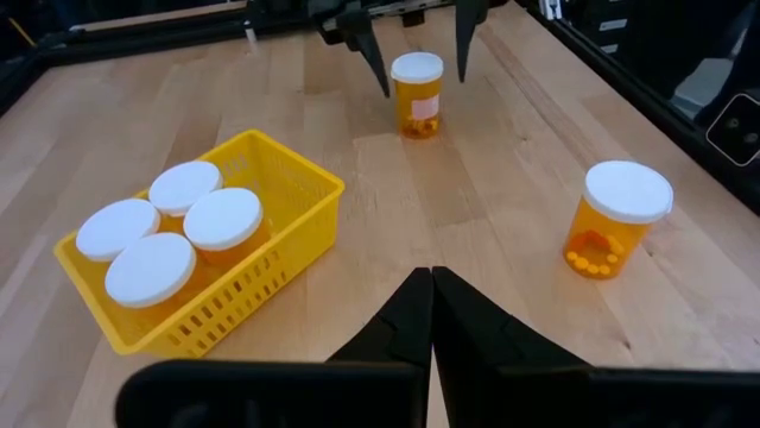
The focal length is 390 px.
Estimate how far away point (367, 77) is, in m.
0.459
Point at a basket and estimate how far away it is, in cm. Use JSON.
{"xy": [299, 190], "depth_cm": 28.8}
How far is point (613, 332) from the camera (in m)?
0.223
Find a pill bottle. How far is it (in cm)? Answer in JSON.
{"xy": [626, 201], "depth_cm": 20.5}
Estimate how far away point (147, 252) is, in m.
0.203
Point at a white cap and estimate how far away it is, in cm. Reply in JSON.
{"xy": [127, 220], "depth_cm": 22.2}
